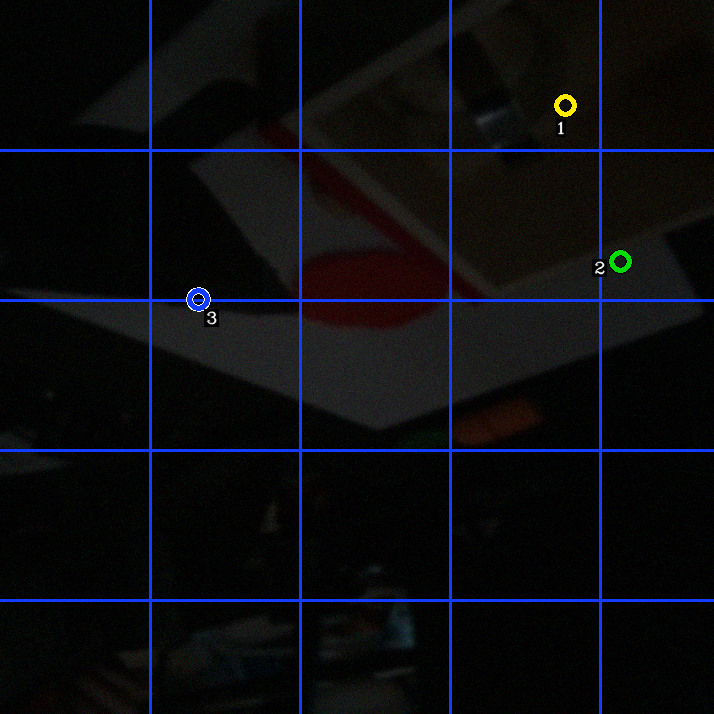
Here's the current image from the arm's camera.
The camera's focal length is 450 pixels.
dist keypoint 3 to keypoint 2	25.1 centimetres
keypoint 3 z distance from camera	11.9 centimetres
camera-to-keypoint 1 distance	21.1 centimetres
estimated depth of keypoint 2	30.2 centimetres
